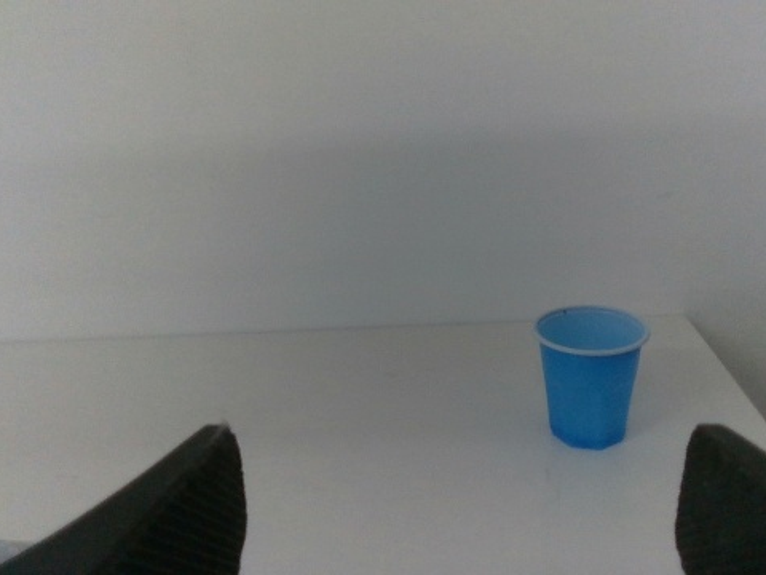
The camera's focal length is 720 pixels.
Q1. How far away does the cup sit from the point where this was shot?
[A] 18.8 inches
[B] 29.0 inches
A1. [A]

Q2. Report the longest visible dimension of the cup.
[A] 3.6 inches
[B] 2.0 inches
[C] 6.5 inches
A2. [A]

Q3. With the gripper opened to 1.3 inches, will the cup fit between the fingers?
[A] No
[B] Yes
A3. [A]

